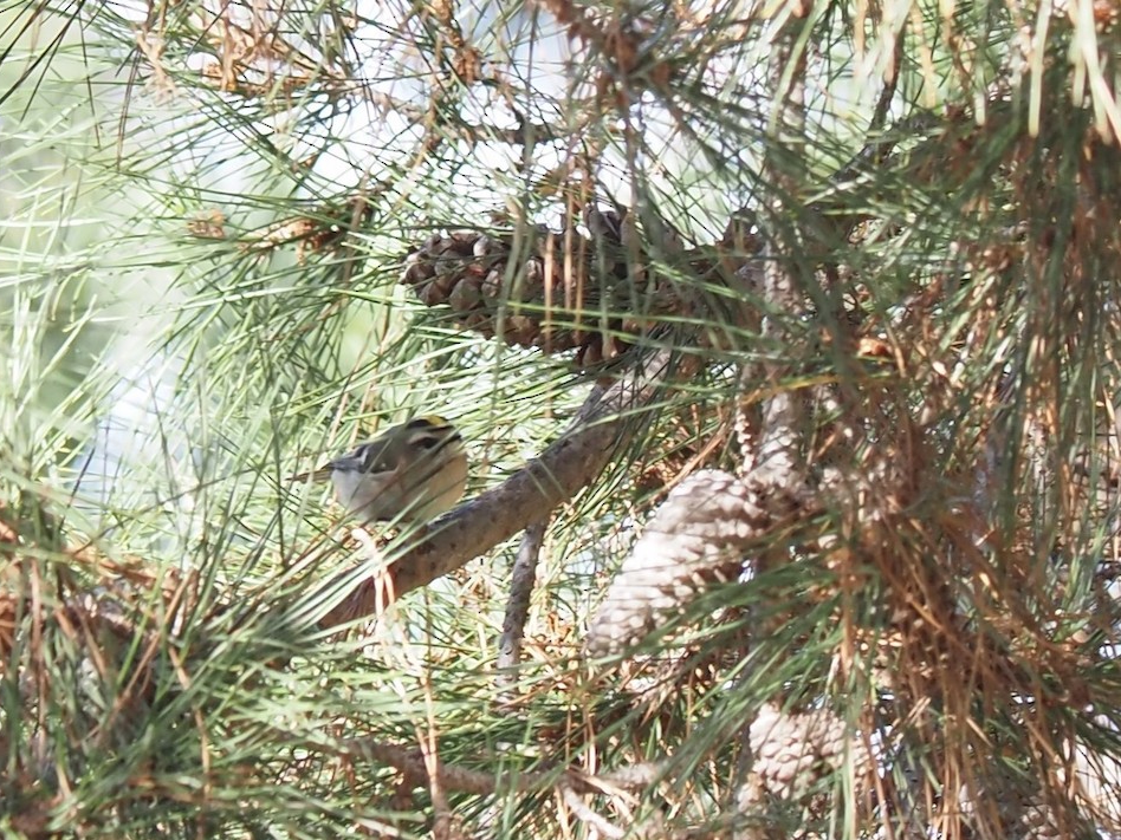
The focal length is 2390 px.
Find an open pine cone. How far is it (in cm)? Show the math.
Position in the image: (552, 287)
Edges: (402, 275), (697, 295)
Apparent size = sqrt((697 - 402)**2 + (295 - 275)**2) = 296 px
Physical size ~ 12.6 cm
Depth = focal length * physical size / apparent size = 2390 * 12.6 / 296 = 101.7 cm
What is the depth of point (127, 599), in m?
0.78
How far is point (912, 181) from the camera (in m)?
0.82
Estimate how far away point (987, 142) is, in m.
0.80
